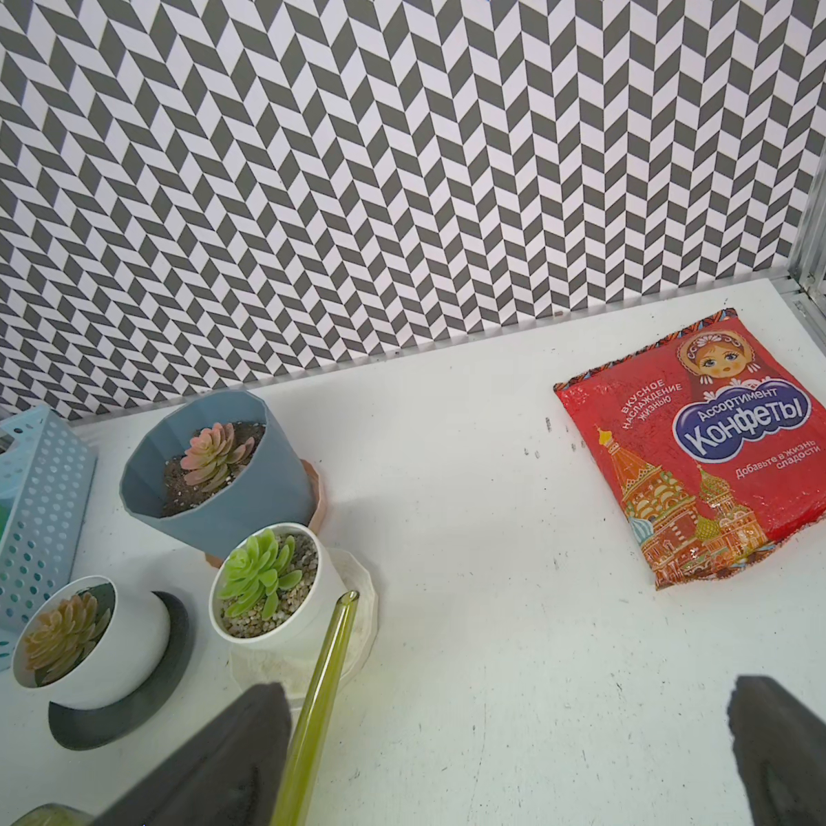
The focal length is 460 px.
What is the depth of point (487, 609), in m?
0.411
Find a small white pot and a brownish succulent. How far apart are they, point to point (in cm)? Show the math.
Small white pot: at (107, 654), depth ≈ 39.4 cm
Brownish succulent: at (61, 637), depth ≈ 39.0 cm
Difference across the image ≈ 3.9 cm
Depth difference = 39.4 − 39.0 = 0.4 cm
Distance = √(difference across the image² + depth difference²) = √(3.9² + 0.4²) = 3.9 cm
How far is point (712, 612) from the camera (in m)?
0.376
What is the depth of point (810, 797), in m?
0.067
